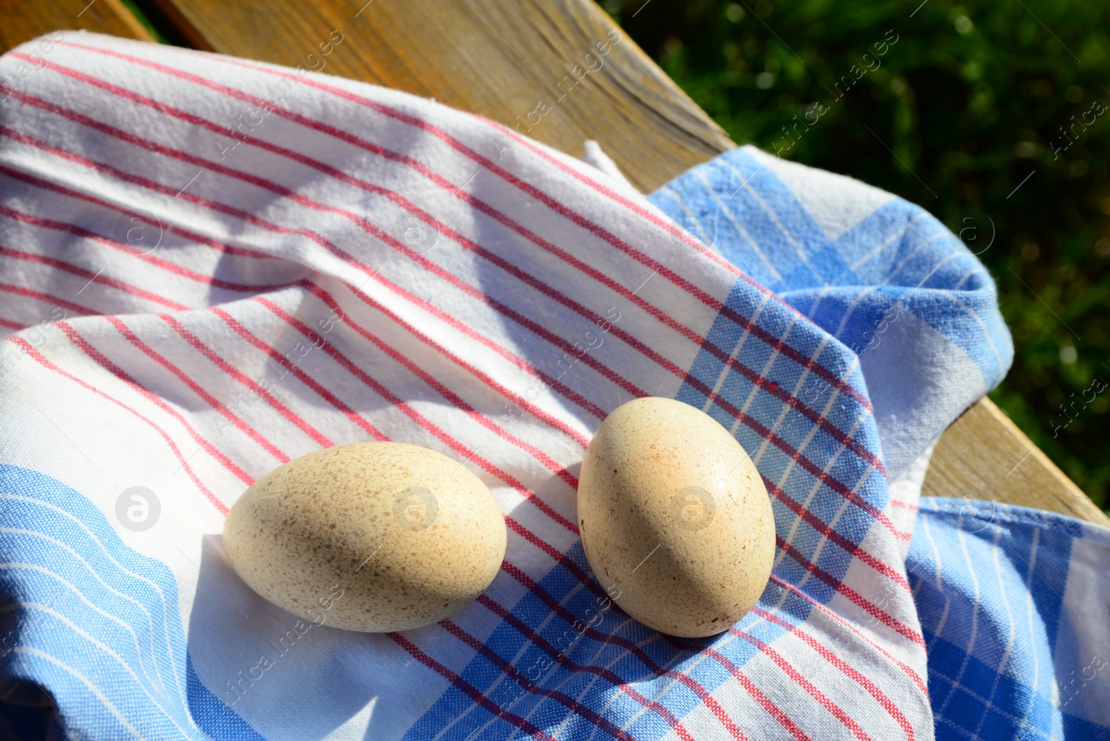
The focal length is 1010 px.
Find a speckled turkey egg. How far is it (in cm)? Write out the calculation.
Pixel: (368, 536)
Edges: (223, 536), (505, 536)
Size in the image = 505 - 223 = 282 px
Physical size ≈ 6.4 cm
Depth = focal length * physical size / size in the image = 1010 * 6.4 / 282 = 22.9 cm
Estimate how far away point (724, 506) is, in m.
0.231
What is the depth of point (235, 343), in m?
0.267
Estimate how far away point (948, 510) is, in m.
0.276
